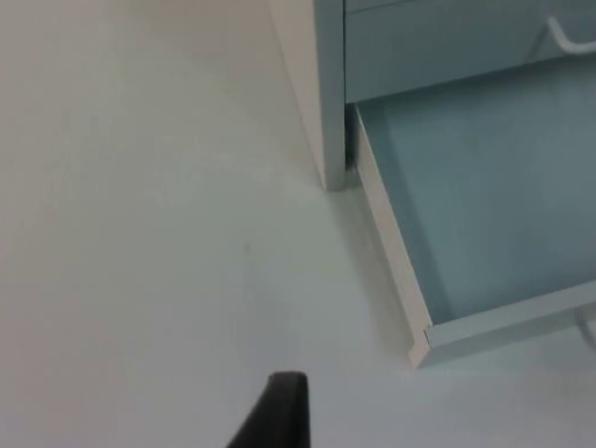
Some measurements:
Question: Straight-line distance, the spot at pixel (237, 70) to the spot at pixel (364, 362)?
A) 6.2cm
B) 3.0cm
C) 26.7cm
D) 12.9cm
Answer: C

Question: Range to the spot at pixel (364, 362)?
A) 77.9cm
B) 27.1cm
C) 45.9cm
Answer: C

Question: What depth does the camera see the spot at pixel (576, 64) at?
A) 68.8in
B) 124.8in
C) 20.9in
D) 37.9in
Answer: C

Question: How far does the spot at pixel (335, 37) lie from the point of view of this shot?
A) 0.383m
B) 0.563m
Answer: A

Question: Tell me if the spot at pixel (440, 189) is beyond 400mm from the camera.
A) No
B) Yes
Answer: B

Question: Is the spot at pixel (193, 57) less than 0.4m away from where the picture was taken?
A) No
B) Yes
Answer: A

